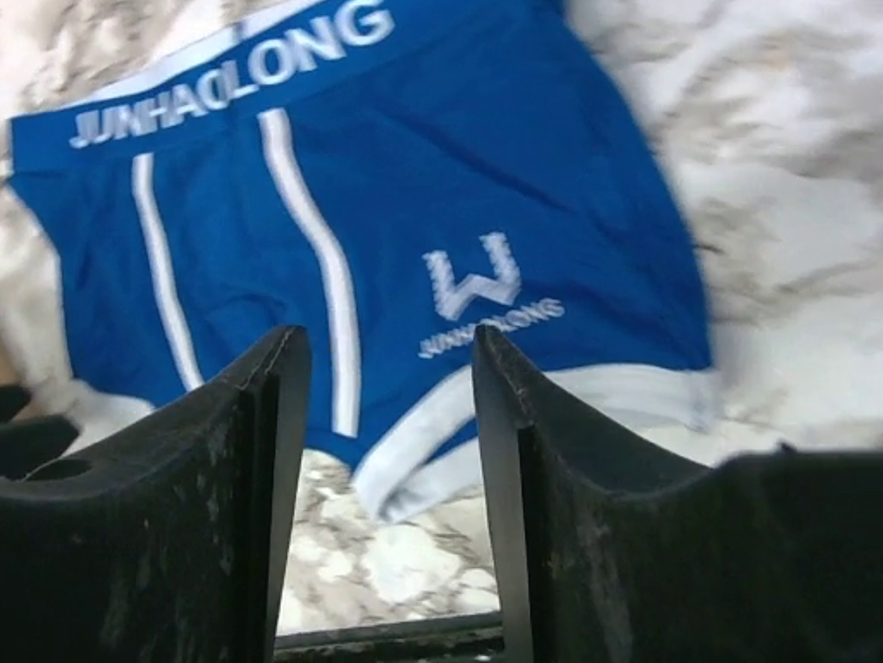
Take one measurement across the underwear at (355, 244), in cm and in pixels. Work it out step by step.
Physical span ≈ 21.9 cm
Edges: (256, 16), (462, 489)
Span in pixels = sqrt((462 - 256)^2 + (489 - 16)^2) = 516 px
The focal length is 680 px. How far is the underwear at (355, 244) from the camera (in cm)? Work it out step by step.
Distance = focal length * physical span / span in pixels = 680 * 21.9 / 516 = 28.9 cm
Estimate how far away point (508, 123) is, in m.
0.24
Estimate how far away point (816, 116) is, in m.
0.20
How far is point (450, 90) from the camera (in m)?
0.24
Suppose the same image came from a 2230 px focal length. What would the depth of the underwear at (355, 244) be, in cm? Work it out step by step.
Distance = focal length * physical span / span in pixels = 2230 * 21.9 / 516 = 94.6 cm
